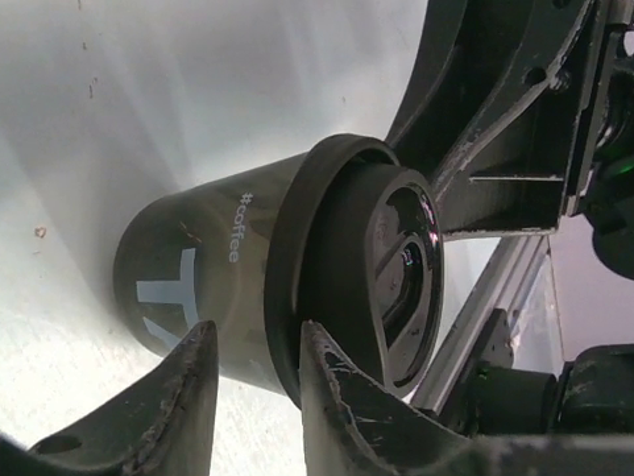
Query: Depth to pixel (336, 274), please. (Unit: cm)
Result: The camera is 14.9 cm from pixel (336, 274).
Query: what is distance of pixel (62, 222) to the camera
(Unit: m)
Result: 0.195 m, roughly.
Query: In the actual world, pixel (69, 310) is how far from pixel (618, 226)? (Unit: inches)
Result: It comes to 11.2 in.
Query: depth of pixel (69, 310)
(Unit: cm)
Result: Around 19.6 cm.
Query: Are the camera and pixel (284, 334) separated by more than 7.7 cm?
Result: Yes.
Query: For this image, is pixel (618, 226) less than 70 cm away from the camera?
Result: Yes.
